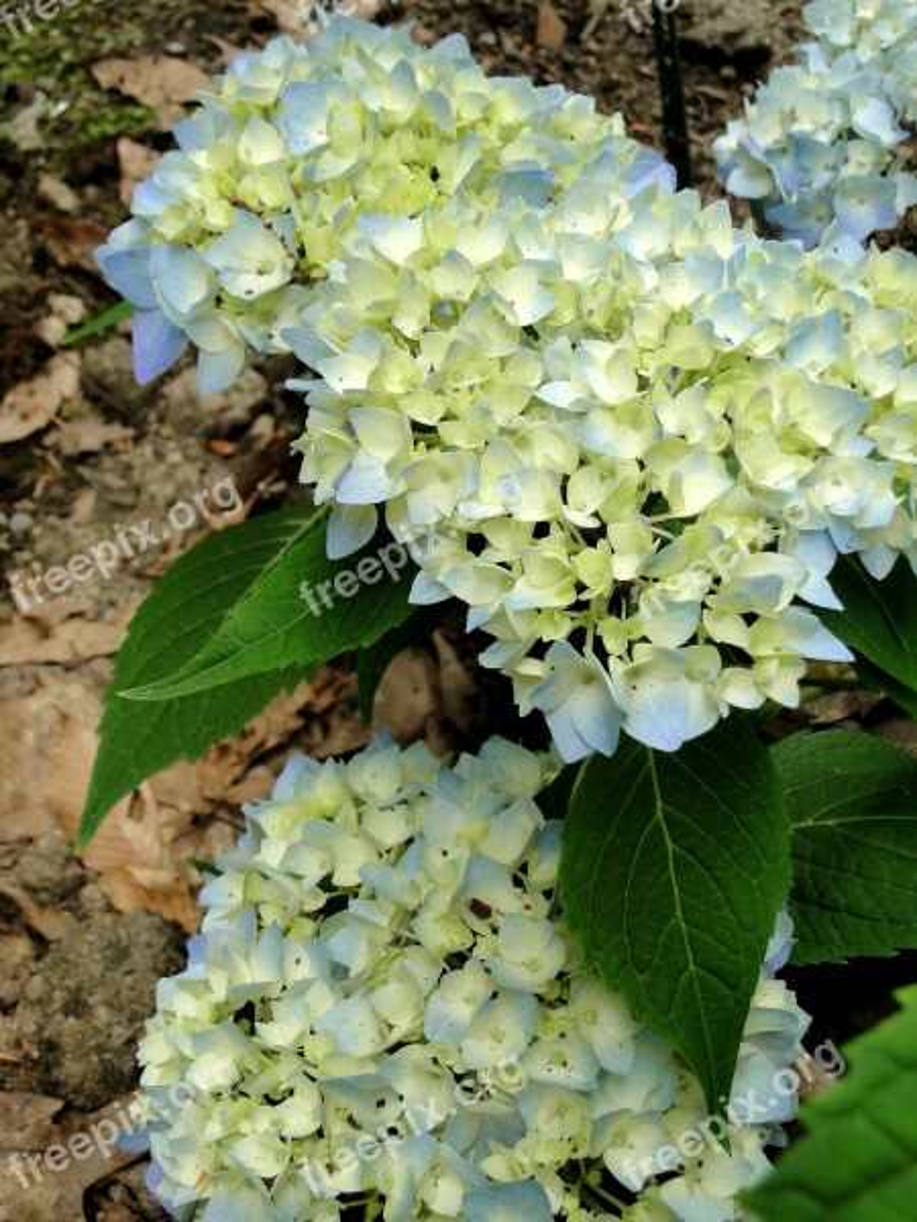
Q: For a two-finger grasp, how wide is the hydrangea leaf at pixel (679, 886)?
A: 2 inches
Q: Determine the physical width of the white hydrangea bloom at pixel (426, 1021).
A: 6 inches
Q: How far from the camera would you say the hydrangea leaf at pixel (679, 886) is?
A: 20 inches
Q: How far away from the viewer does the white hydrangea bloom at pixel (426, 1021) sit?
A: 20 inches
